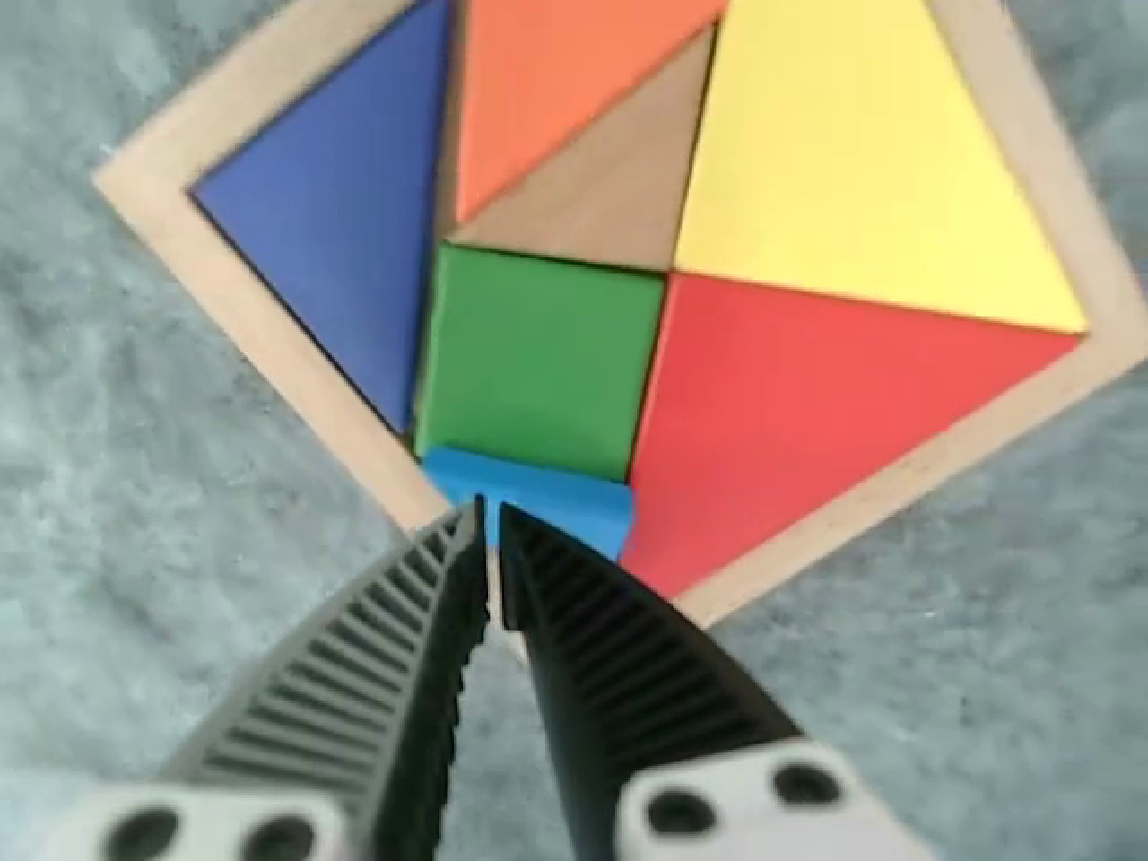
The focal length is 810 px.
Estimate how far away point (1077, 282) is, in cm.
12.7
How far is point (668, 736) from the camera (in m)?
0.083
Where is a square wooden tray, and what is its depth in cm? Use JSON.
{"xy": [153, 174], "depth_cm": 12.2}
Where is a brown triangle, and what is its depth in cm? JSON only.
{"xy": [603, 196], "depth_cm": 12.3}
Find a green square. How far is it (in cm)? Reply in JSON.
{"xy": [537, 348], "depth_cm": 13.2}
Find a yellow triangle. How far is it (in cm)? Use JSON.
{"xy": [860, 171], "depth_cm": 12.1}
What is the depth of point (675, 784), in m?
0.073
